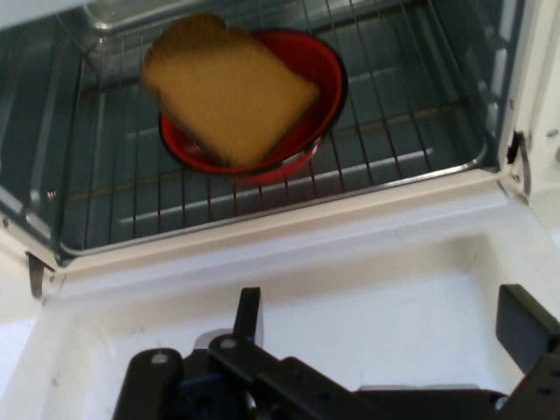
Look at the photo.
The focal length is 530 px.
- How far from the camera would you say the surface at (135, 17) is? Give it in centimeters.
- 66.9 cm
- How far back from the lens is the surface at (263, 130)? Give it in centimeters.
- 44.0 cm
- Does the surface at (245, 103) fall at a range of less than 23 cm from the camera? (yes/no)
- No
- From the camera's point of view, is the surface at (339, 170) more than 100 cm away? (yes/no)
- No
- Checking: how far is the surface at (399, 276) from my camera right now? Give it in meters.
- 0.433 m
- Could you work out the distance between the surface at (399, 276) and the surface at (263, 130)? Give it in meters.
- 0.164 m
